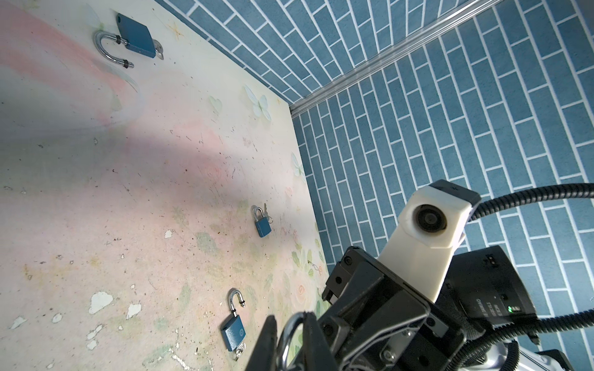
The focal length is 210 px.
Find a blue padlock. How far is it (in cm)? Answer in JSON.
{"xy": [263, 222], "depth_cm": 47.8}
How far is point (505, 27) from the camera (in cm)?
55.1
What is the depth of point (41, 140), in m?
0.216
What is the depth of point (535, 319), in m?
0.151
